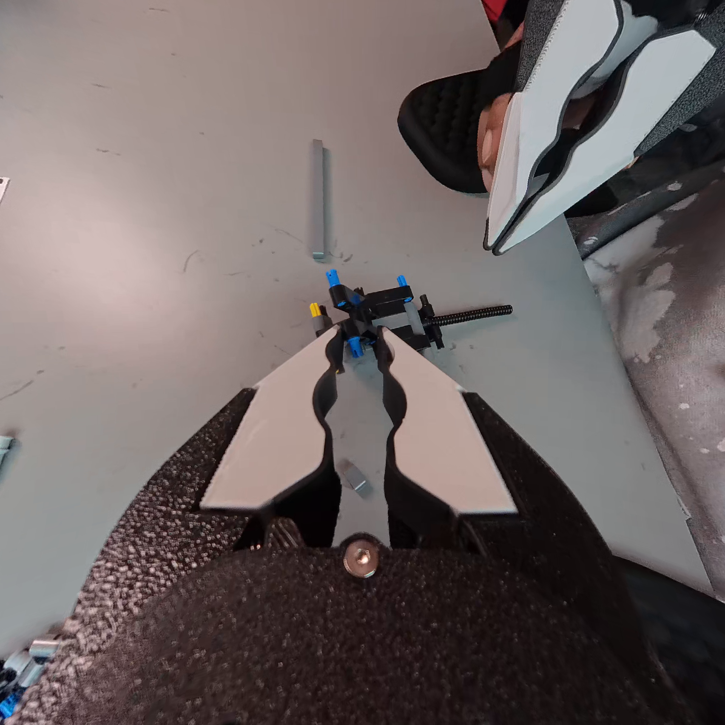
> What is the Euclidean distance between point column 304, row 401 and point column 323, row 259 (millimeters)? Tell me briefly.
It's about 168 mm.
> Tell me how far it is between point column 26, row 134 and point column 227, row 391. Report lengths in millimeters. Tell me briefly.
About 258 mm, straight-line.
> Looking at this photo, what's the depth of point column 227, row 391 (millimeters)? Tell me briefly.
I'd estimate 191 mm.
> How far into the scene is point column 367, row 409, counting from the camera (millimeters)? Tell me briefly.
The camera is 200 mm from point column 367, row 409.
